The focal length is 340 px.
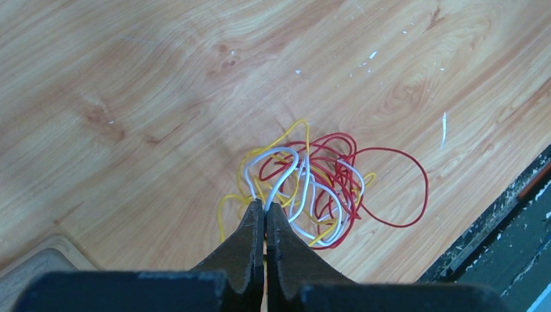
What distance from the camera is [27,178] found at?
7.70 inches

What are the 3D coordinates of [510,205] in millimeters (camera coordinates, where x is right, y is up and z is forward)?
(268, -57, 387)

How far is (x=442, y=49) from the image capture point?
311 mm

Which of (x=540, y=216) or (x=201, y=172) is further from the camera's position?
(x=540, y=216)

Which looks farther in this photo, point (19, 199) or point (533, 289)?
point (533, 289)

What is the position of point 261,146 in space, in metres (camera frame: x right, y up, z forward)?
(-0.011, 0.007, 0.253)

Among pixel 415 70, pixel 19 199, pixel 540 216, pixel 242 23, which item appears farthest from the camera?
pixel 540 216

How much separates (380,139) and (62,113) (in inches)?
9.38

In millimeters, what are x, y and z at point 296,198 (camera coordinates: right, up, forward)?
(16, -34, 269)

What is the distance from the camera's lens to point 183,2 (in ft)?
0.723

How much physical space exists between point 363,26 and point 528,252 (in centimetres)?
33.5

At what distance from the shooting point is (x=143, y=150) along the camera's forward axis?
0.220 metres

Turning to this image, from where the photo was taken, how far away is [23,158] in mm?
194

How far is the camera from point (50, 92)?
0.644 ft

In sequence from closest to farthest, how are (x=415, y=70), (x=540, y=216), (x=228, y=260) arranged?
(x=228, y=260) < (x=415, y=70) < (x=540, y=216)

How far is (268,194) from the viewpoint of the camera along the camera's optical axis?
258 mm

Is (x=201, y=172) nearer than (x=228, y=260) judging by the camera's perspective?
No

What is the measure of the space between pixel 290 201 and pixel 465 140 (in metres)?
0.196

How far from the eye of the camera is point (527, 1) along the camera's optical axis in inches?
13.70

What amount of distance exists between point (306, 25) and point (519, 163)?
292mm

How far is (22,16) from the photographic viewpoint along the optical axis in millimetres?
187

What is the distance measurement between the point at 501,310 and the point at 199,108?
0.714 feet

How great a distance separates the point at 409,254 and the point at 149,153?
0.837ft
